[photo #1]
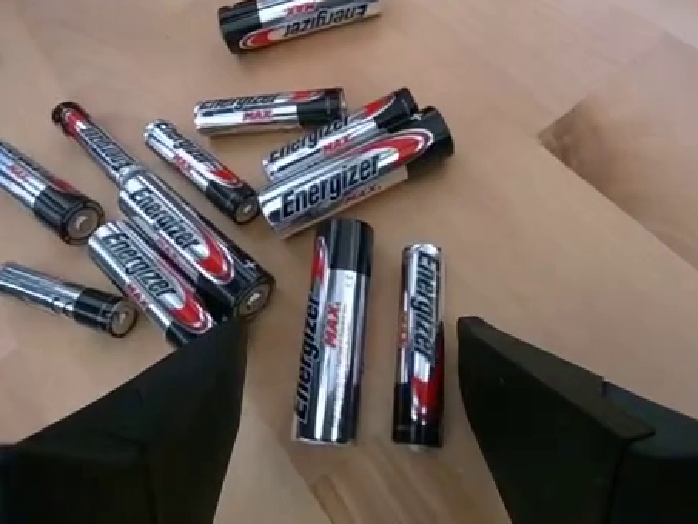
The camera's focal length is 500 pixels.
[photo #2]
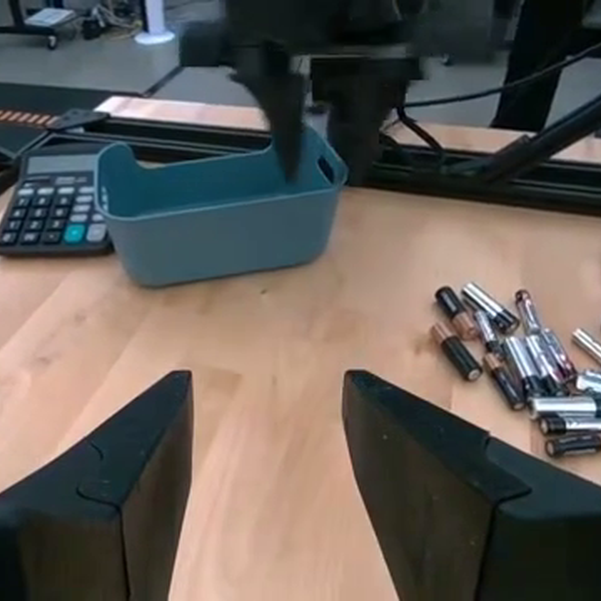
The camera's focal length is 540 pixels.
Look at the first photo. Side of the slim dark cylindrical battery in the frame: left.
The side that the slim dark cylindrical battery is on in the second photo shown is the right.
